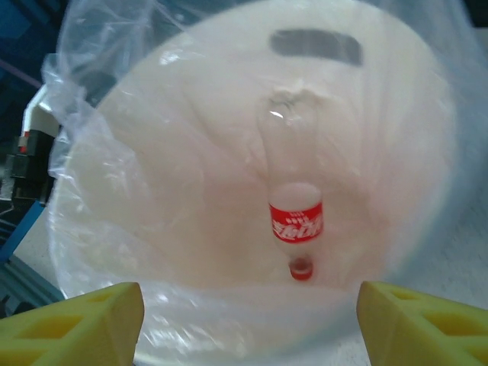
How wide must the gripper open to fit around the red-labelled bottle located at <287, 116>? about 6.0 centimeters
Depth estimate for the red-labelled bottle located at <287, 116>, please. about 31.8 centimeters
